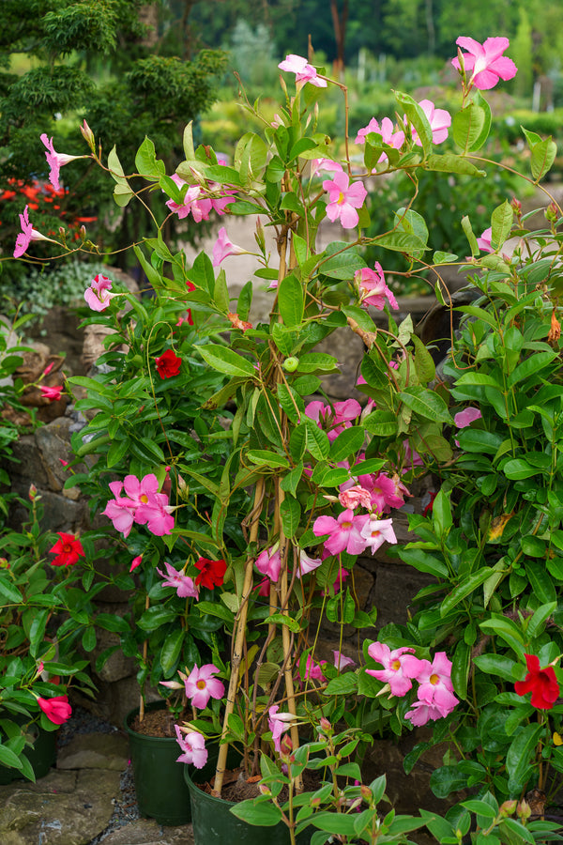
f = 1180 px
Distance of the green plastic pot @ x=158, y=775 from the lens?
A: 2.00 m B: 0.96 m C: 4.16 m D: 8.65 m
A: 2.00 m
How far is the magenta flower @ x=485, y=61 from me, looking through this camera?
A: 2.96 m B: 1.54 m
B: 1.54 m
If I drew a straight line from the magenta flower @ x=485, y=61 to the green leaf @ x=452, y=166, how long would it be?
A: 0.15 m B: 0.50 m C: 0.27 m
A: 0.15 m
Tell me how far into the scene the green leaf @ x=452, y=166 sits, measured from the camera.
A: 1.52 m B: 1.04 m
A: 1.52 m
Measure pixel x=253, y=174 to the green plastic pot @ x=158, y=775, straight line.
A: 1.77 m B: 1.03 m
B: 1.03 m
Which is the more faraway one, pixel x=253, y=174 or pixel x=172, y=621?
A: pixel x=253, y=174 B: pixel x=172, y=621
B: pixel x=172, y=621
